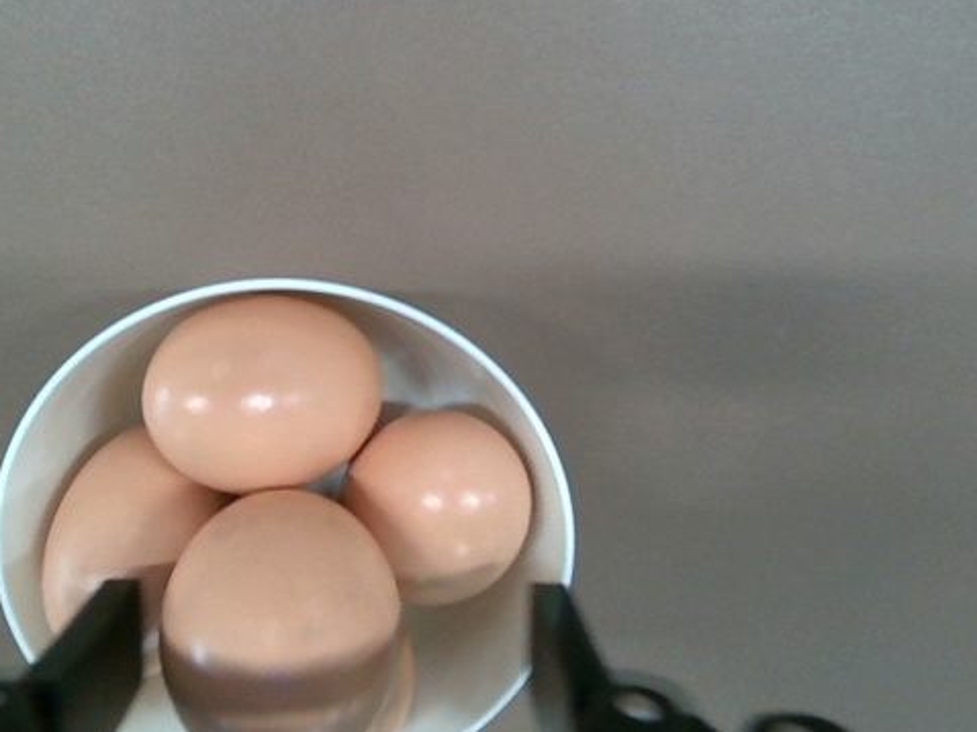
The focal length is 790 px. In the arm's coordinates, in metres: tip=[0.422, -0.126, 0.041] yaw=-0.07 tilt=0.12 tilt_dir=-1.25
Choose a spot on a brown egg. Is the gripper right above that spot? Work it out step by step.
Brown egg: at (440, 493)
Where the gripper would land: (341, 610)
Error right in the image ≈ 0.020 m
Error up in the image ≈ 0.025 m
Image right, in the arm's axes = (cos(yaw), sin(yaw)) = (cos(-0.07), sin(-0.07)) = (0.998, -0.070)
Image up, in the arm's axes = (-sin(yaw), cos(yaw)) = (0.070, 0.998)
Move = error right × image right + error up × image up = 0.020 × (0.998, -0.070) + 0.025 × (0.070, 0.998) = (0.022, 0.024) m
Goal = tip + move = (0.422, -0.126) + (0.022, 0.024) = (0.444, -0.102) m
Length of the move = √(0.022² + 0.024²) = 0.033 m
Lined up (within 0.02 m)? 0.033 ≥ 0.02, so no
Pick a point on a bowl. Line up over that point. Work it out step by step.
Bowl: at (473, 645)
Where the gripper would land: (341, 610)
Error right in the image ≈ 0.029 m
Error up in the image ≈ -0.014 m
Image right, in the arm's axes = (cos(yaw), sin(yaw)) = (cos(-0.07), sin(-0.07)) = (0.998, -0.070)
Image up, in the arm's axes = (-sin(yaw), cos(yaw)) = (0.070, 0.998)
Move = error right × image right + error up × image up = 0.029 × (0.998, -0.070) + (-0.014) × (0.070, 0.998) = (0.028, -0.016) m
Goal = tip + move = (0.422, -0.126) + (0.028, -0.016) = (0.450, -0.142) m
Length of the move = √(0.028² + (-0.016)²) = 0.032 m
Lined up before the move (within 0.02 m)? 0.032 ≥ 0.02, so no
